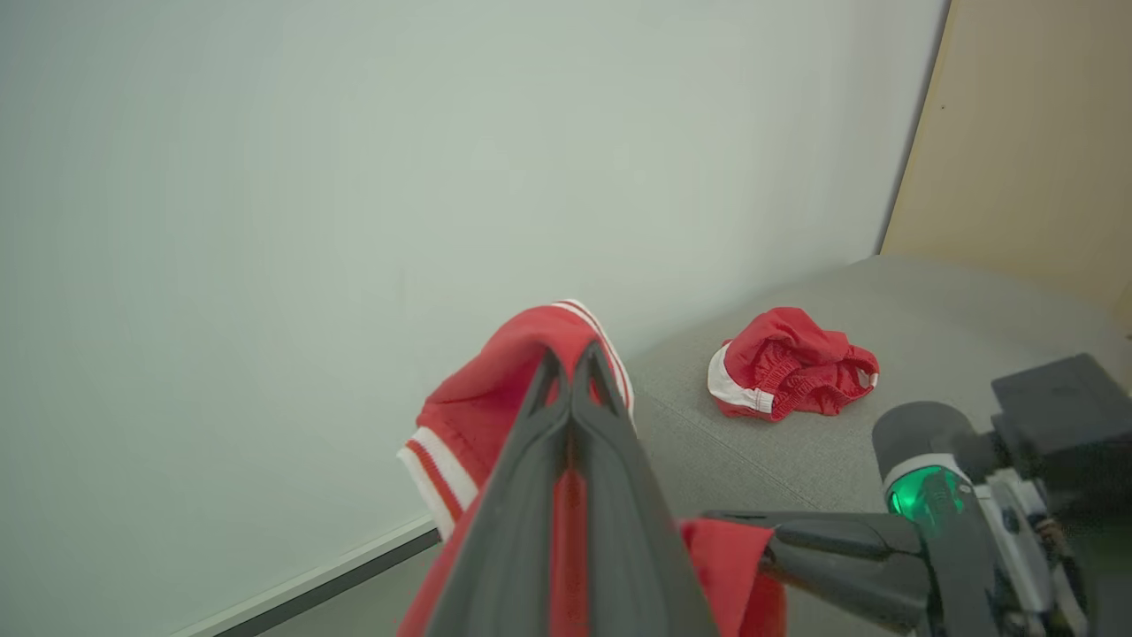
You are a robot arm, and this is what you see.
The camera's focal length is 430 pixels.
### If the clothing at (788, 368) were pushed to the right in the image, would it end up nearer the photo's centre?
no

### Would the NumPy slice img[:, img.shape[1] // 2:] include the clothing at (788, 368)?
yes

